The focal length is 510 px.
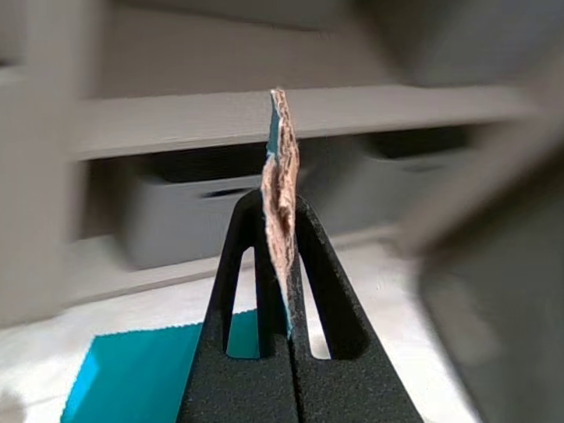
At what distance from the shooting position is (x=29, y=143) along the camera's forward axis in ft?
1.42

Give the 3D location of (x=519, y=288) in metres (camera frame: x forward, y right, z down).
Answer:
(0.920, 0.407, 0.134)

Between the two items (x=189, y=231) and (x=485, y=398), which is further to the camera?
(x=485, y=398)

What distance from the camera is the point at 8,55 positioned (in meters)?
0.35

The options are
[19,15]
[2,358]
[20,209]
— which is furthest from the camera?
[2,358]

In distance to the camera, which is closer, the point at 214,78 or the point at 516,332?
the point at 214,78

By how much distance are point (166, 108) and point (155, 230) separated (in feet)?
0.75

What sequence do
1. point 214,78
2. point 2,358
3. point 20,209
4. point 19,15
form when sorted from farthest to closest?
point 2,358 → point 214,78 → point 20,209 → point 19,15

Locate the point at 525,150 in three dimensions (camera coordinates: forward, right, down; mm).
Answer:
(895, 402, -102)

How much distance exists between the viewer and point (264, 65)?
26.89 inches

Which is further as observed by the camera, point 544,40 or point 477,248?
point 477,248

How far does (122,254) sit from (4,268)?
0.799 feet

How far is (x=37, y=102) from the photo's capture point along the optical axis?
15.71 inches

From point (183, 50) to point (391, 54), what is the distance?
30.2 centimetres

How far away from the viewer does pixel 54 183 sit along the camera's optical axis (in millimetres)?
498

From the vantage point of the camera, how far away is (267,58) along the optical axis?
69.3 centimetres

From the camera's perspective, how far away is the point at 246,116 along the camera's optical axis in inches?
24.48

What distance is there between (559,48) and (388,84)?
0.27m

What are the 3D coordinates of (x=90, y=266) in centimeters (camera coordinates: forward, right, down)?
(85.3, -33.6, 9.6)

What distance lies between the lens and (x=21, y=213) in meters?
0.52

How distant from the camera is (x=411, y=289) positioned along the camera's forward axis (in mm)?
1151

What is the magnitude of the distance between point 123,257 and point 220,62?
375 millimetres

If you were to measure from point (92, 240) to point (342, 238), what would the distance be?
0.52m
